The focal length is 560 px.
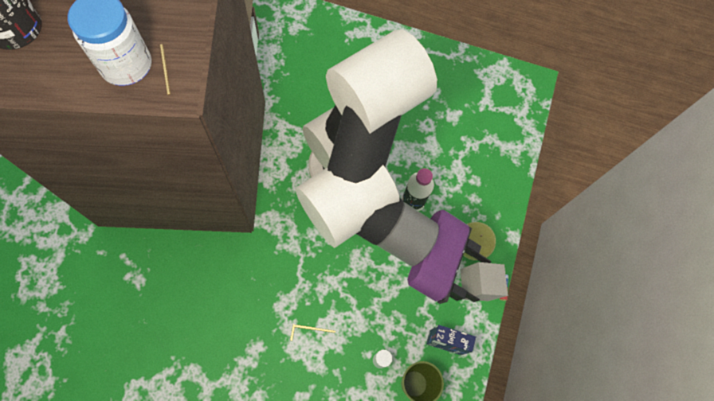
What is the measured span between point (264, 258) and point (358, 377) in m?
0.295

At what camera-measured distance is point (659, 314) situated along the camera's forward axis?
45.08 inches

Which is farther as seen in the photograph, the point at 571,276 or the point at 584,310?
the point at 571,276

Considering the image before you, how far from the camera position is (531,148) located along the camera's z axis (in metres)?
1.239

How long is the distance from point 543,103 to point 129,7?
0.908 meters

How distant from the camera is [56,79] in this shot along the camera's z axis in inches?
26.54

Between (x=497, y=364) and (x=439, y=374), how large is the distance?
1.126m

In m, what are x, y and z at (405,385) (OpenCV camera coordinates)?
(0.091, 0.348, 1.059)

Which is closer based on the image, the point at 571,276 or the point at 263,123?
the point at 263,123

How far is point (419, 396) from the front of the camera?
1.041m

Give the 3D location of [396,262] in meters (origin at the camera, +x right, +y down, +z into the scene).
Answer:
(0.080, 0.127, 1.139)

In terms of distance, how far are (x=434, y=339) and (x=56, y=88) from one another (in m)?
0.709

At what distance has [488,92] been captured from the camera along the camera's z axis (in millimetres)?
1279

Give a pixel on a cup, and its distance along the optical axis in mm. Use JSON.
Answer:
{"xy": [422, 382], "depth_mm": 1062}

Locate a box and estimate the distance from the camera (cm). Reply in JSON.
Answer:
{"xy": [451, 340], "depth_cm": 100.2}

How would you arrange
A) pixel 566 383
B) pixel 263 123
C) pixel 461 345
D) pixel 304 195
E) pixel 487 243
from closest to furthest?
pixel 304 195, pixel 461 345, pixel 487 243, pixel 263 123, pixel 566 383

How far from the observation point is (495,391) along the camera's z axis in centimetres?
197.3

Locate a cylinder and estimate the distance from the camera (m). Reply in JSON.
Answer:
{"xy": [382, 359], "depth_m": 1.009}

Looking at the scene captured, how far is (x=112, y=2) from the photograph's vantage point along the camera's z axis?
23.53 inches

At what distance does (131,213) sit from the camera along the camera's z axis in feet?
3.414
